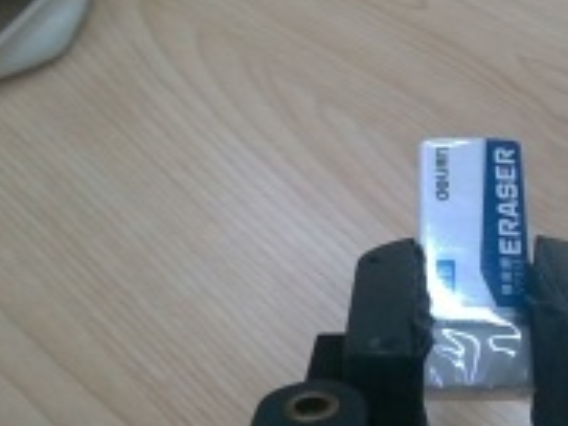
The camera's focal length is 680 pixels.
Q1. How far does the camera sit from the eraser seen at column 475, row 258?
[A] 5.0 centimetres [B] 8.8 centimetres [C] 15.5 centimetres
A1. [B]

Q2. How far does the camera sit from pixel column 387, row 421?
[A] 22.5 centimetres [B] 7.0 centimetres [C] 12.6 centimetres [D] 3.9 centimetres
A2. [B]

Q3. How far does the camera sit from pixel column 32, row 186?
[A] 12.8 centimetres [B] 7.6 centimetres [C] 21.6 centimetres
A3. [C]

Q4. How far does the camera sit from pixel column 29, row 311?
[A] 9.3 centimetres [B] 19.3 centimetres [C] 39.9 centimetres
A4. [B]

Q5. How far does the camera sit from pixel column 428, row 76?
[A] 13.1 centimetres [B] 50.5 centimetres [C] 20.5 centimetres [D] 32.2 centimetres
A5. [C]

Q6. How far does the camera sit from pixel column 76, row 192?
[A] 21.1 centimetres [B] 68.0 centimetres [C] 37.9 centimetres
A6. [A]

Q7. Find out if pixel column 324, row 167 is farther than 10 centimetres from the camera
[A] Yes [B] No
A7. [A]

